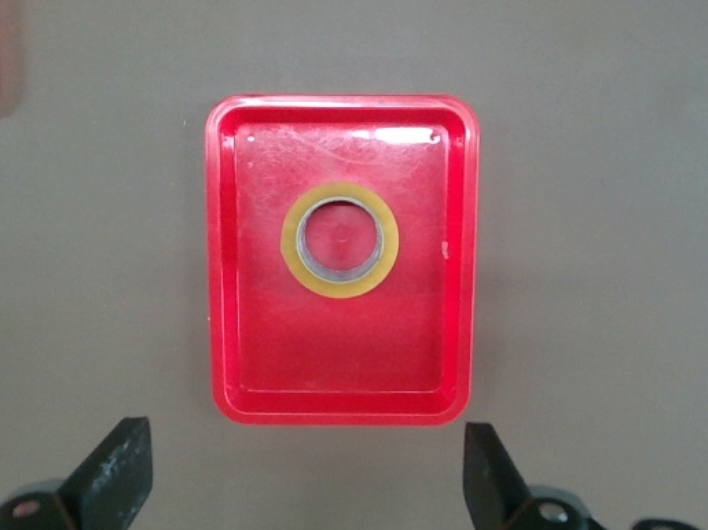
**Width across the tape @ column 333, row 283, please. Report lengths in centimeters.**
11.1

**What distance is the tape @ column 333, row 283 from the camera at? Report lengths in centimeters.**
50.7

